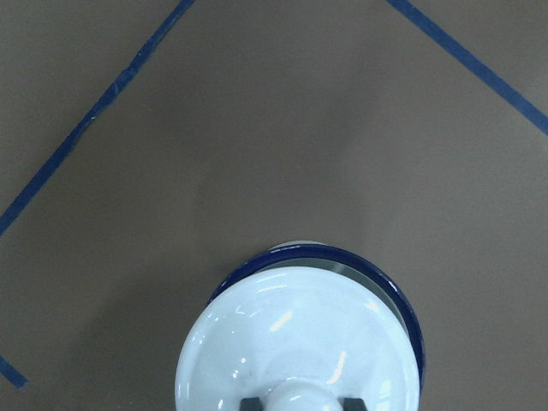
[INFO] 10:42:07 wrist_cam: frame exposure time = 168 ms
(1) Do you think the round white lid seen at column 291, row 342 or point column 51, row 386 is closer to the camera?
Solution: the round white lid seen at column 291, row 342
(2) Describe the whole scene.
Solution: A glossy white round object fills the bottom centre of the view, partly covering a round item with a dark blue rim. They are seen from above against a plain grey-brown surface. Strips of blue tape run diagonally across the surface on the left and at the upper right.
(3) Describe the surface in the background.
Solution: A plain grey-brown surface with blue tape lines.
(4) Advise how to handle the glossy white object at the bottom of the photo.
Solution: Grip it gently and keep it steady.
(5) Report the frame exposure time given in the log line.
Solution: The frame exposure time is 168 ms.
